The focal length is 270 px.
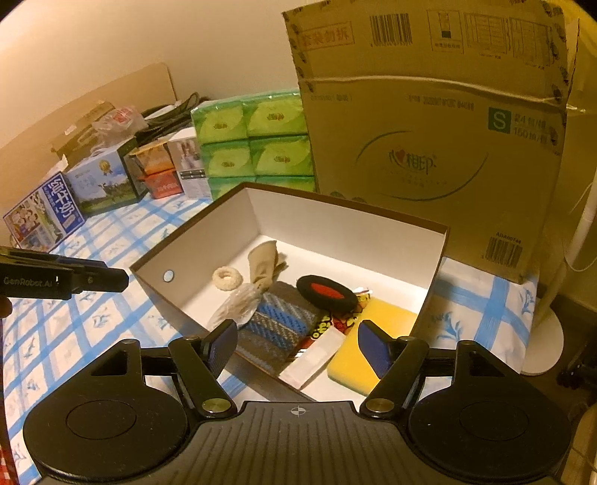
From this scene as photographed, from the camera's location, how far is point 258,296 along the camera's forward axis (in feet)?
1.278

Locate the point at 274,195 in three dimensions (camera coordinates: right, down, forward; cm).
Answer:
(-3.8, -10.2, 44.4)

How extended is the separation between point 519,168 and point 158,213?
808mm

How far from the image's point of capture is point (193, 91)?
1412mm

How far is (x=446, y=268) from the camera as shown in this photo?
0.396 meters

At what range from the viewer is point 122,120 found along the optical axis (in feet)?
3.486

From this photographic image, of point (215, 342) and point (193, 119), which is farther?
point (193, 119)

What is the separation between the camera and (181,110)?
4.317 feet

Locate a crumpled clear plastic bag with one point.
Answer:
[236, 302]

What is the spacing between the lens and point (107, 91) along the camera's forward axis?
46.90 inches

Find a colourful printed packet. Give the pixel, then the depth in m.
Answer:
[337,317], 0.367 m

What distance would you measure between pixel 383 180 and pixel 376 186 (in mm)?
20

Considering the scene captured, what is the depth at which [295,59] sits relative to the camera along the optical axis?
14.49 inches

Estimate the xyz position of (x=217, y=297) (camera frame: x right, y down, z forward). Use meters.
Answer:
(-0.129, 0.063, 0.436)

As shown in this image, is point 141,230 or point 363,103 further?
point 141,230

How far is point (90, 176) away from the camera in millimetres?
733

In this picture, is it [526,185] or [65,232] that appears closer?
[526,185]

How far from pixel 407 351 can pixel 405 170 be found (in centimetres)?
35.0

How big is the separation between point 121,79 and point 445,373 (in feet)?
6.561
